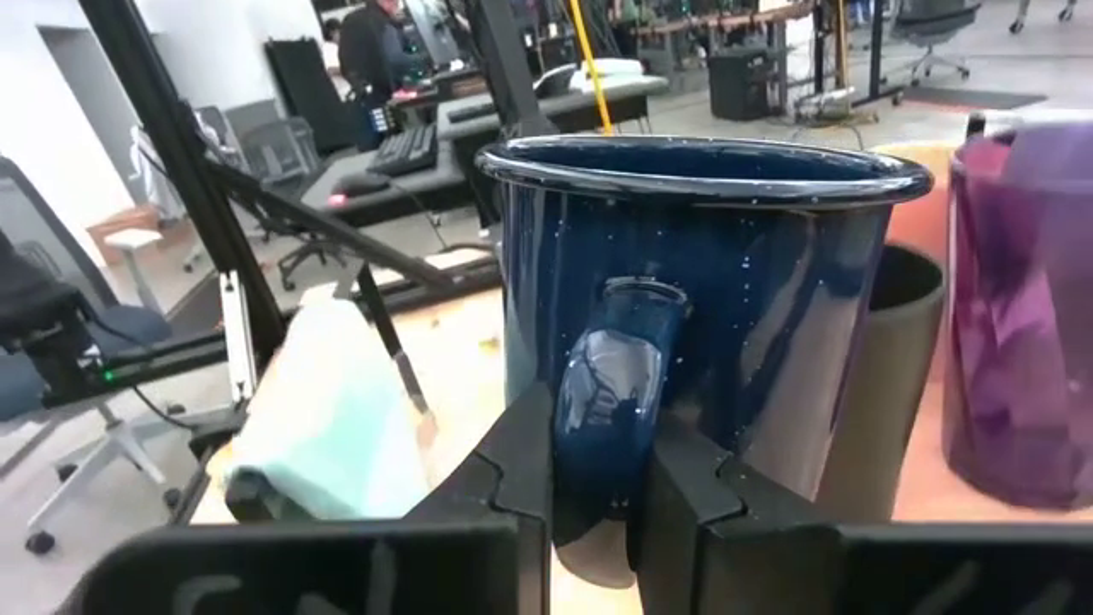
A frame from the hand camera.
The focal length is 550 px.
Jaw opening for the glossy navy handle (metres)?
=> 0.015 m
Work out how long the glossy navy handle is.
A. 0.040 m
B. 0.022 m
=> A
